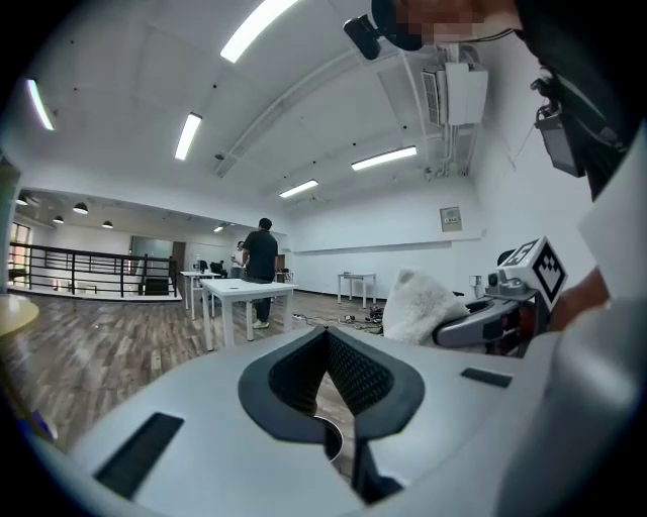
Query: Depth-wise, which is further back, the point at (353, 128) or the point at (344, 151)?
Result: The point at (344, 151).
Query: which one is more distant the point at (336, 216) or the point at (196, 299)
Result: The point at (336, 216).
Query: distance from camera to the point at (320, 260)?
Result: 5.01 metres.
